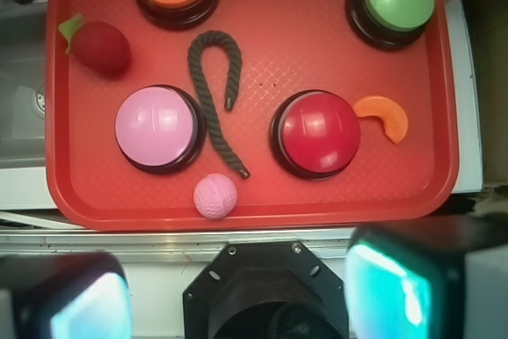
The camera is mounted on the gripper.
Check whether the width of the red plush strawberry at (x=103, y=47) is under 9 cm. Yes.
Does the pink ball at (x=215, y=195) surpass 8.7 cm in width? No.
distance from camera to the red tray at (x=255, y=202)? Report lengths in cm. 28.5 cm.
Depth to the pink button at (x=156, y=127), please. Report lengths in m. 0.257 m.
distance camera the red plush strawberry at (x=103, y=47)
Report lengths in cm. 25.6 cm.
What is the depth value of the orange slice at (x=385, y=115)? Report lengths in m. 0.282 m.
